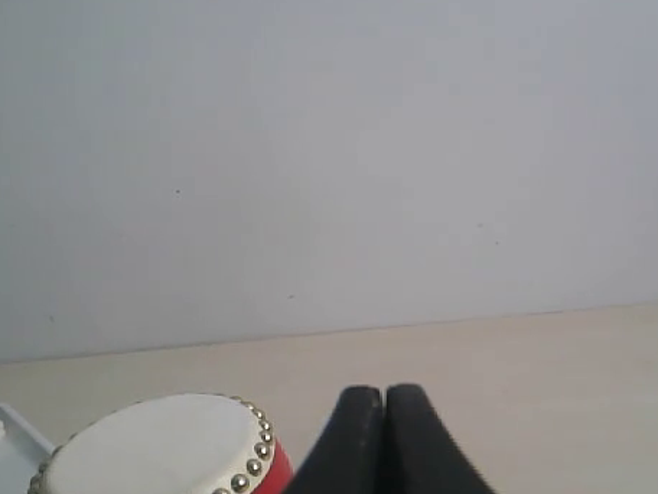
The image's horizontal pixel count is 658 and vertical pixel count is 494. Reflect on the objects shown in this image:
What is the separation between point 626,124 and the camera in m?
0.610

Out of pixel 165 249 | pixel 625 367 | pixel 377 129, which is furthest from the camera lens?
pixel 165 249

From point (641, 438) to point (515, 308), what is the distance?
219mm

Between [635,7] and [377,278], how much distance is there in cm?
32.5

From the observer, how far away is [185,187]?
0.660 m

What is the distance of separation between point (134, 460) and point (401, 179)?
0.365 meters

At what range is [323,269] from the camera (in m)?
0.683

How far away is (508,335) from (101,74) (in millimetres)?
427

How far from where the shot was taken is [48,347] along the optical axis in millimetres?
739

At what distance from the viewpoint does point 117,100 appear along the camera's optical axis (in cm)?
63.4

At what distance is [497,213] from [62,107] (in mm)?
396

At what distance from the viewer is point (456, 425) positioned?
20.83 inches

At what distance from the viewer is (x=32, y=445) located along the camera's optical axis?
580mm

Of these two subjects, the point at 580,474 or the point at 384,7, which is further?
the point at 384,7

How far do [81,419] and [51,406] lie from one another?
0.046 meters

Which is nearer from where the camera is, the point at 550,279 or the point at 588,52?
the point at 588,52

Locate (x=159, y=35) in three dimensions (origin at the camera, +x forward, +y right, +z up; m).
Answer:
(0.609, -0.141, 0.177)

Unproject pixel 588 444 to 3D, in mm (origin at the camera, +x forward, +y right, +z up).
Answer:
(486, 180, -137)

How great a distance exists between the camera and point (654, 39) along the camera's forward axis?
1.906 ft

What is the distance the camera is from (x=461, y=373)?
1.962 ft

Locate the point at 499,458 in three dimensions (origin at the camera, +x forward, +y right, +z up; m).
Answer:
(0.485, 0.118, -0.145)

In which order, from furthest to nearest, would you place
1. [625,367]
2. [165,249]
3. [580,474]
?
1. [165,249]
2. [625,367]
3. [580,474]
